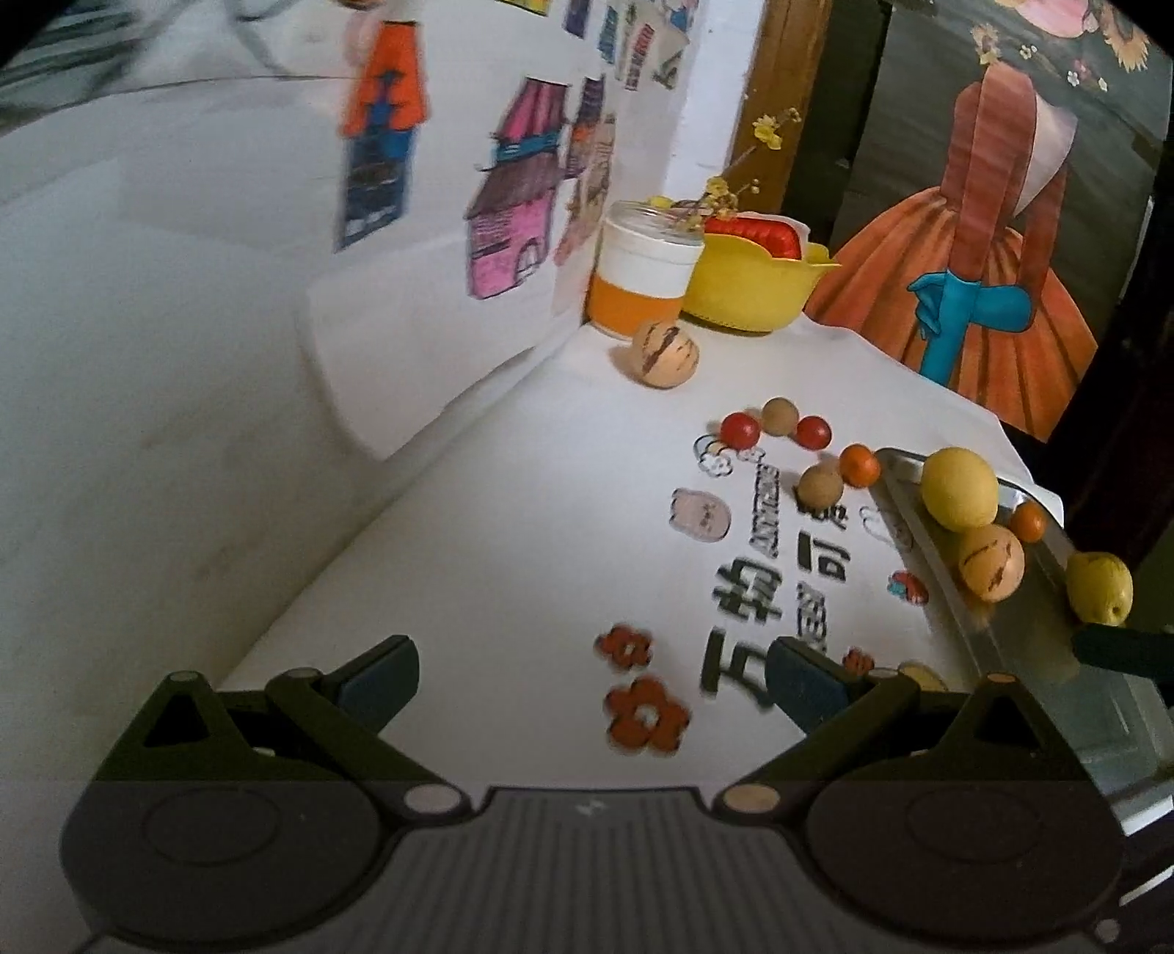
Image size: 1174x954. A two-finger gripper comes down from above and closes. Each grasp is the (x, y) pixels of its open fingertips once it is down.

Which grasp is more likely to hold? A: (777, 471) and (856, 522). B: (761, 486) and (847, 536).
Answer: A

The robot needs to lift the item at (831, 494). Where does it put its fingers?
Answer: [[774, 467], [859, 525]]

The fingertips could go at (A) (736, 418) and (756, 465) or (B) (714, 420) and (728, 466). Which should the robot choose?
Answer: A

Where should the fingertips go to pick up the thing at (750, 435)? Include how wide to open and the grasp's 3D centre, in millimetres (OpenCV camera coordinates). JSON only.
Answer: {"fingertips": [[688, 415], [787, 462]], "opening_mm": 71, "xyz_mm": [93, -45, 336]}

